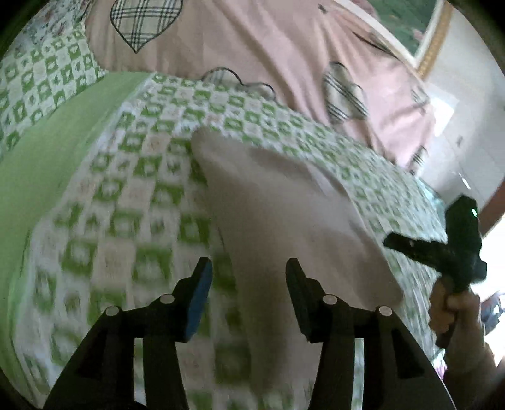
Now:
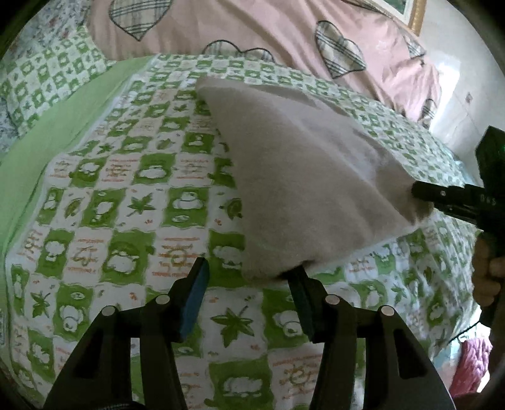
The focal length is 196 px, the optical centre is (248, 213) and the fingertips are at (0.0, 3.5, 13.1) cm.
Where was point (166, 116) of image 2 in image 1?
[158, 180]
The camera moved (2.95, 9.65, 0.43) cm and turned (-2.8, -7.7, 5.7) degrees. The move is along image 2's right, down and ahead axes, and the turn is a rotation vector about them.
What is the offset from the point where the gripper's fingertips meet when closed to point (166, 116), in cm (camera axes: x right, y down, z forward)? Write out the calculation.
In image 1: (158, 180)
Lens distortion: too large to triangulate
Estimated depth ≈ 24.2 cm
Right of the camera ≈ -11.9 cm
Down from the camera ≈ -14.0 cm
Offset = (right, down, depth) − fingertips = (-11.9, -14.0, 24.2) − (0.0, 3.5, 13.1) = (-11.9, -17.5, 11.1) cm
Between the fingers? no
